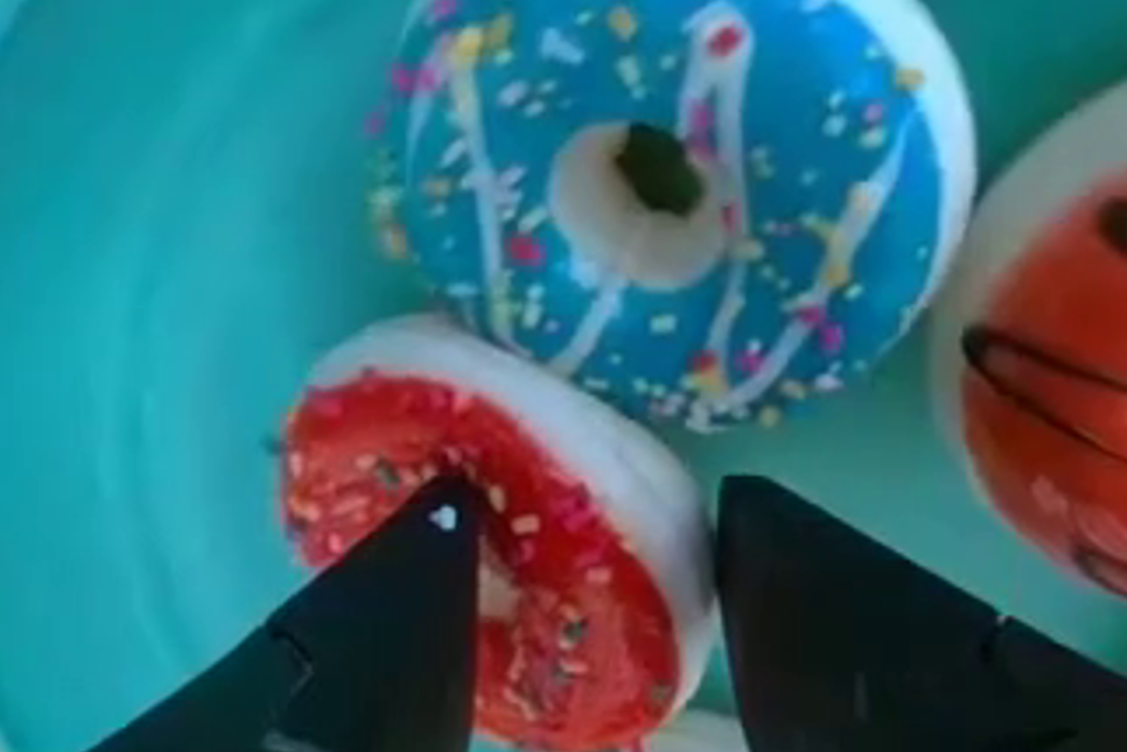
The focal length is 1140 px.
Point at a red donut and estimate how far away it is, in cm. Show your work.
Position in the image: (428, 403)
Edges: (330, 356), (686, 698)
Span in the image = sqrt((686 - 330)**2 + (698 - 356)**2) = 494 px
Real span ~ 4.5 cm
Distance from the camera = focal length * real span / span in the image = 1140 * 4.5 / 494 = 10.4 cm
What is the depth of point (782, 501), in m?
0.097
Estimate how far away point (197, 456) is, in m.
0.142
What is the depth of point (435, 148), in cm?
9.1
